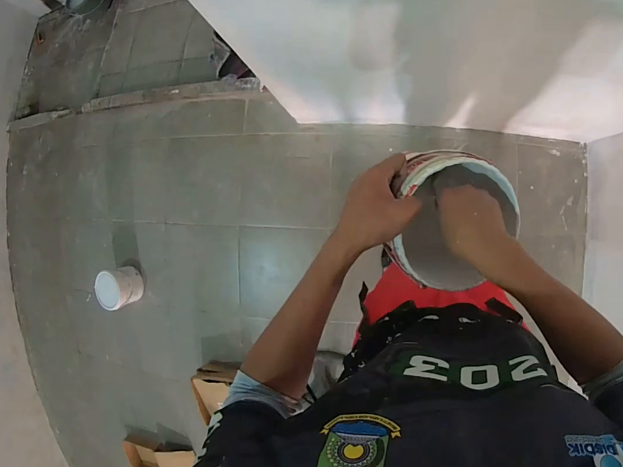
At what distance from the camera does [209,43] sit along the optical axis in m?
1.456

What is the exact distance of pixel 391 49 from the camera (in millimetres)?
699

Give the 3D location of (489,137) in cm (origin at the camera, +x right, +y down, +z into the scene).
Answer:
(70.8, -39.4, 128.1)

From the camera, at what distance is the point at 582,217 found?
4.061 feet

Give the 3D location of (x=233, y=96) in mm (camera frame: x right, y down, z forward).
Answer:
(-358, -578, 1441)

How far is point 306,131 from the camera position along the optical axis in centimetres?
144.5

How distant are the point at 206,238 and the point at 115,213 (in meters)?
0.558

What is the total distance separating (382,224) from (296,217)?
42.77 inches

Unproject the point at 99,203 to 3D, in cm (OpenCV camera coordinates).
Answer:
(-112.5, -14.1, 163.2)

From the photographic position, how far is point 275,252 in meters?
1.479

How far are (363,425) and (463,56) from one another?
75.4 cm

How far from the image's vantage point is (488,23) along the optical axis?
0.499 m

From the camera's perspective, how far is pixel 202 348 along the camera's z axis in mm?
1525

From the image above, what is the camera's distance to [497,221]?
37.3cm

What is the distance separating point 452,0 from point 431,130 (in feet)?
3.157

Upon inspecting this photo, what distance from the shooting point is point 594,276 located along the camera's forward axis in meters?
1.128

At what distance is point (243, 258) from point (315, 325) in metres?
1.138
